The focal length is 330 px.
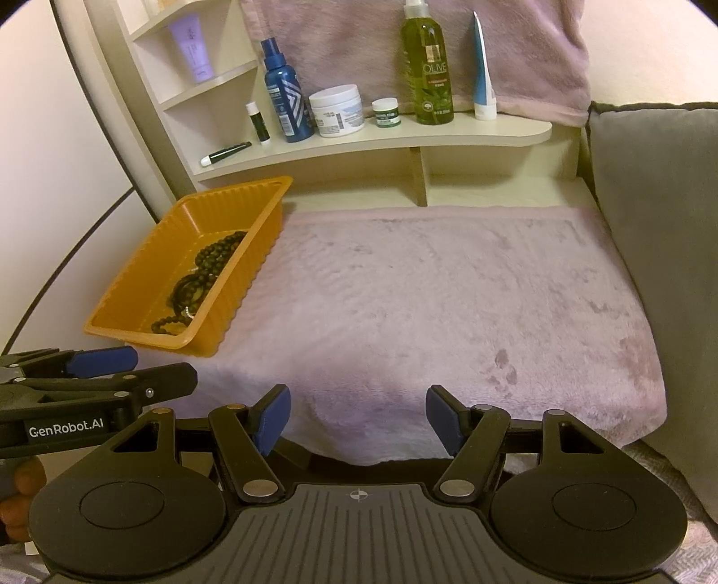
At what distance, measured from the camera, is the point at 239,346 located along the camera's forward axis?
1.090 ft

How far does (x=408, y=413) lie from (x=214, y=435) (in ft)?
0.688

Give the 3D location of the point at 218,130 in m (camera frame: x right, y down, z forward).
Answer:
(-0.240, -0.310, 0.487)

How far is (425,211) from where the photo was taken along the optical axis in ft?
1.343

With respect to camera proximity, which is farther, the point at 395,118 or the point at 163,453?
the point at 395,118

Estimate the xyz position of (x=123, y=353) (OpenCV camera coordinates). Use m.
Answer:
(-0.177, 0.032, 0.211)

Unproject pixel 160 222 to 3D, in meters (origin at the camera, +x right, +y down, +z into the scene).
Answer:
(-0.296, -0.133, 0.435)

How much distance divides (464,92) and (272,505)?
0.460m

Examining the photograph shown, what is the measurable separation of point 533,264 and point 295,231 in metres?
0.302

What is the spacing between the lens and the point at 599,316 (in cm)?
25.6

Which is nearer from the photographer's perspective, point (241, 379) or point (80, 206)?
point (241, 379)

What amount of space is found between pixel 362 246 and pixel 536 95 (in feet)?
1.003

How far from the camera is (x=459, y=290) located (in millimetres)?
315

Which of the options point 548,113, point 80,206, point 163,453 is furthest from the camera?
point 80,206

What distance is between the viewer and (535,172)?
420 millimetres

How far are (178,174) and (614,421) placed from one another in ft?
2.557

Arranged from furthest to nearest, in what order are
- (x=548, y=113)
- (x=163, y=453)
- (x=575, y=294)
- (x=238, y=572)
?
(x=548, y=113), (x=575, y=294), (x=163, y=453), (x=238, y=572)

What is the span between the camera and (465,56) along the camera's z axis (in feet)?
1.023

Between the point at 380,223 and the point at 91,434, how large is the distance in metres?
0.376

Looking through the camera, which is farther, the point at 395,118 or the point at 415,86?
the point at 395,118

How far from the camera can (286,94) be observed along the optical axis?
1.201ft

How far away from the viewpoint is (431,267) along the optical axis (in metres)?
0.343

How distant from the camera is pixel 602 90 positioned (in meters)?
0.296
